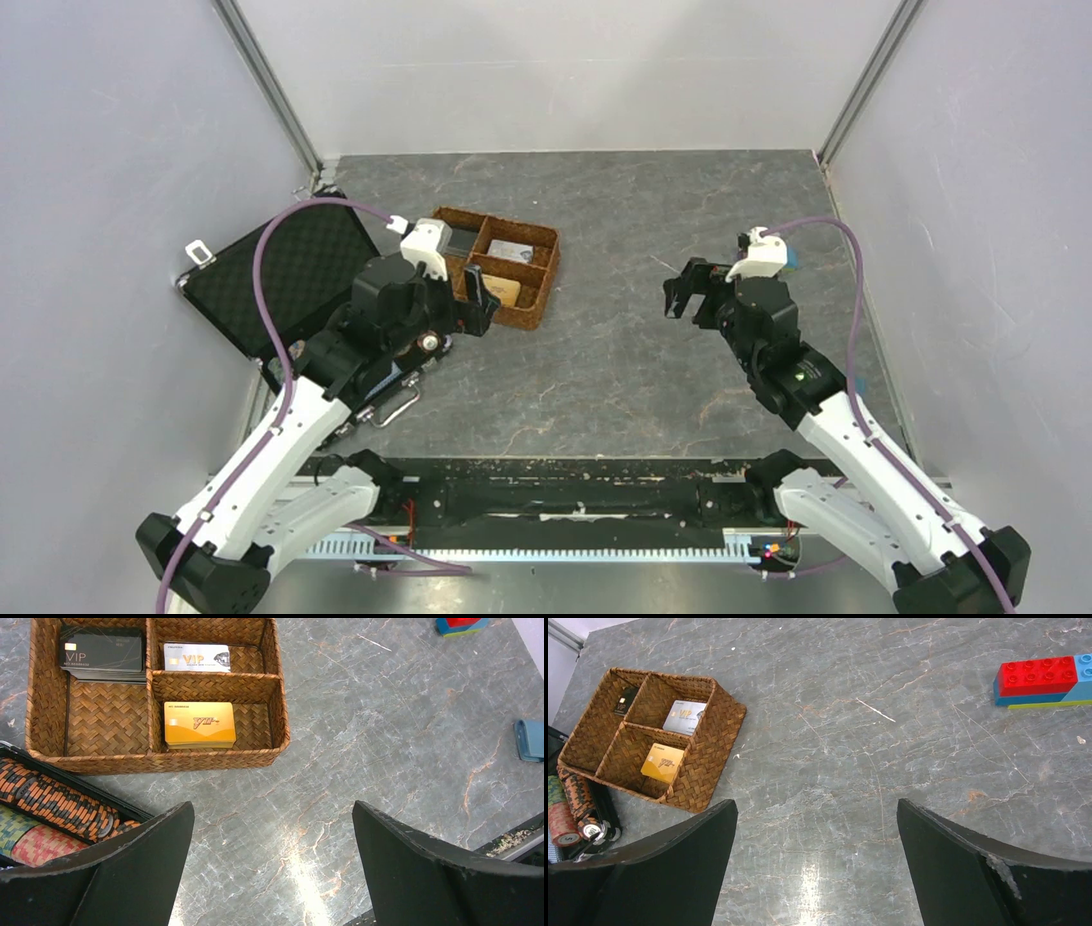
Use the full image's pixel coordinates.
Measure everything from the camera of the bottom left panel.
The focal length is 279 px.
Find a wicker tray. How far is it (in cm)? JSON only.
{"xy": [154, 685], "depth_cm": 31.8}
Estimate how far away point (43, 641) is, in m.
0.29
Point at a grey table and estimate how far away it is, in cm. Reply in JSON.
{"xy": [385, 714], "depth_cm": 46.1}
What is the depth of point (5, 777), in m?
0.27
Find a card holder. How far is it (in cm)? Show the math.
Location: (530, 740)
Endpoints: (528, 720), (528, 761)
Apparent size = 761 − 720 = 41 px
Actual size ≈ 7.8 cm
Distance from the camera = focal length × actual size ÷ apparent size = 279 × 7.8 ÷ 41 = 53.1 cm
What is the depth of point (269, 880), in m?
0.36
